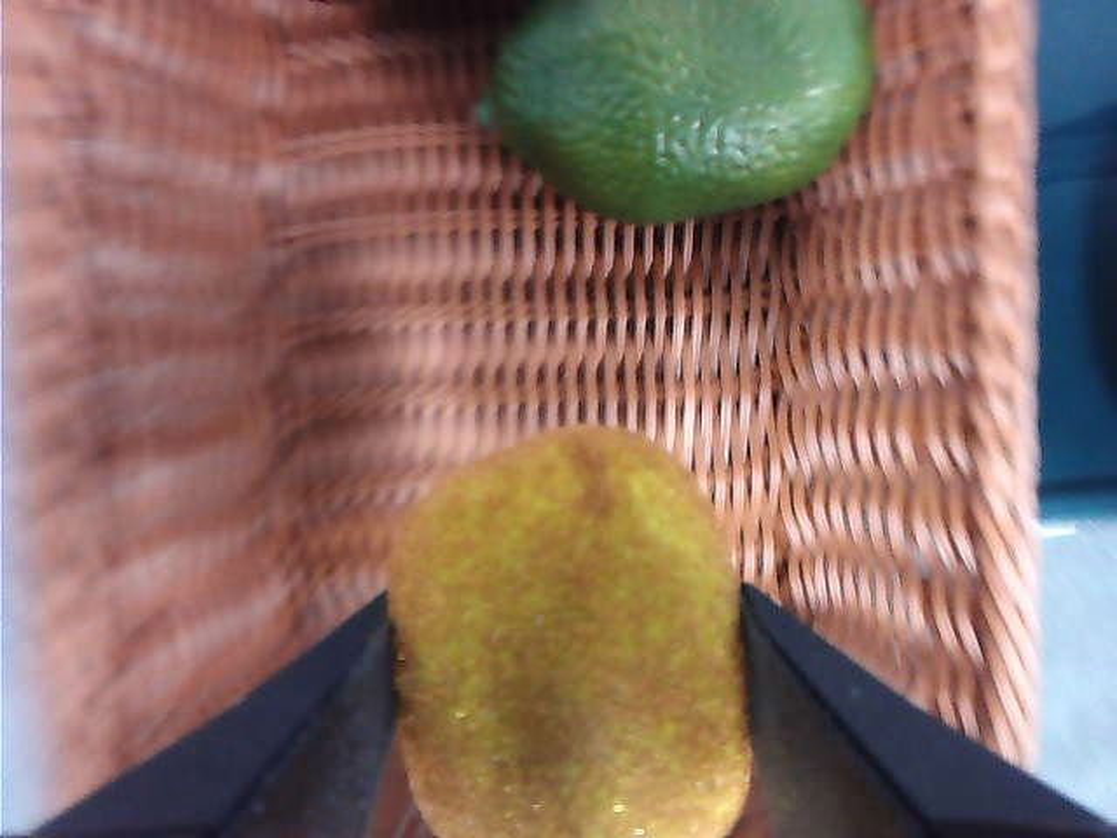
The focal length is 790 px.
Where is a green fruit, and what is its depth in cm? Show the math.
Location: (681, 96)
Edge pixels: (480, 111), (863, 111)
Size in pixels = 863 − 480 = 383 px
Actual size ≈ 8.3 cm
Distance = focal length × actual size / size in pixels = 790 × 8.3 / 383 = 17.1 cm
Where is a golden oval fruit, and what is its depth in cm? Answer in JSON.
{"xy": [571, 638], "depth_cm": 11.1}
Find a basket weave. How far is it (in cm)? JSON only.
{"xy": [210, 350], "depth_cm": 18.2}
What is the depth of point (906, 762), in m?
0.076
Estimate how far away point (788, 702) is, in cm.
9.6
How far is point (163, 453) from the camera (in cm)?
16.8
